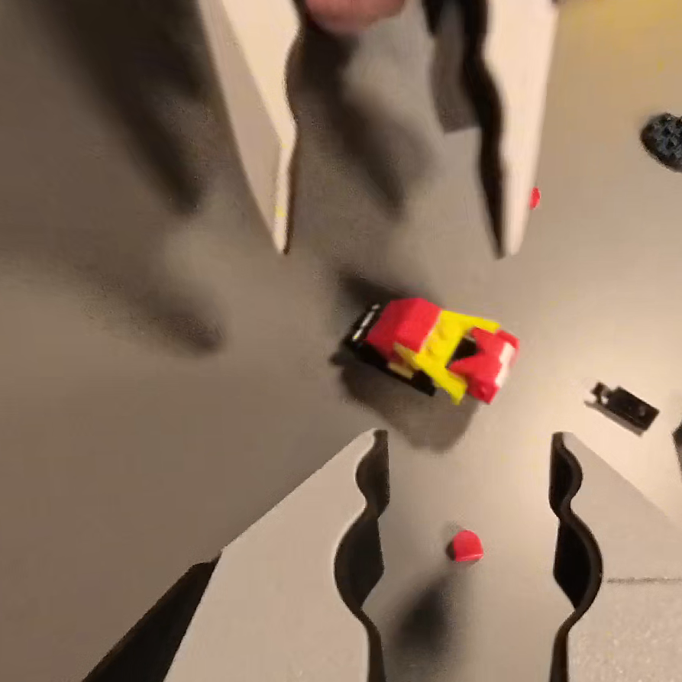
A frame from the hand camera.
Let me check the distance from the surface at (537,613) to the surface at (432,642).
I get 3 centimetres.
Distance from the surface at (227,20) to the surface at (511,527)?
That's roughly 14 centimetres.
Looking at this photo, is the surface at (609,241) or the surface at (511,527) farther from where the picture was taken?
The surface at (609,241), it's more distant.
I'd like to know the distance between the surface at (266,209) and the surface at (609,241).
Roughly 14 centimetres in a straight line.
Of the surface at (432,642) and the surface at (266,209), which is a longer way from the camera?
It's the surface at (266,209).
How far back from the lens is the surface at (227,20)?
17 centimetres, roughly.
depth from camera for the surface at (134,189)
Around 23 centimetres.
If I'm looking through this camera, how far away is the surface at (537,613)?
Approximately 15 centimetres.
